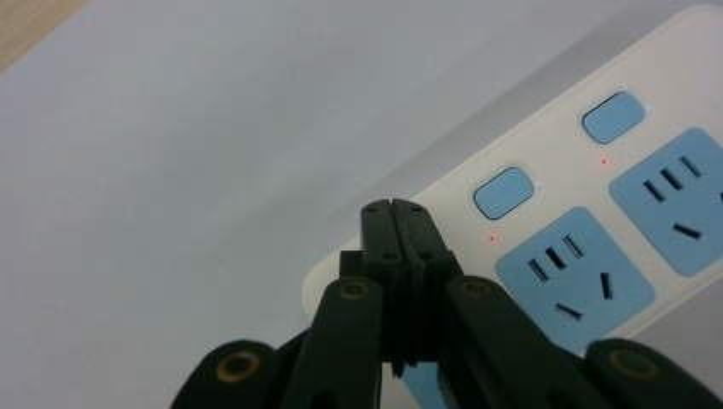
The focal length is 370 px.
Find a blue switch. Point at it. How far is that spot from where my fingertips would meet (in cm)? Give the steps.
Where the fingertips would meet: at (393, 229), depth ≈ 11.4 cm
Blue switch: at (503, 193), depth ≈ 11.8 cm
Forward = object depth - fingertip depth = 11.8 - 11.4 = 0.4 cm
Right of the fingertips ≈ 3.6 cm
Down from the fingertips ≈ -1.1 cm
Total distance = √(forward² + right² + down²) = √(0.4² + 3.6² + (-1.1)²) = 3.8 cm
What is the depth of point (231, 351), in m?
0.060
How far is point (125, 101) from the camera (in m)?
0.177
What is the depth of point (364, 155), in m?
0.157
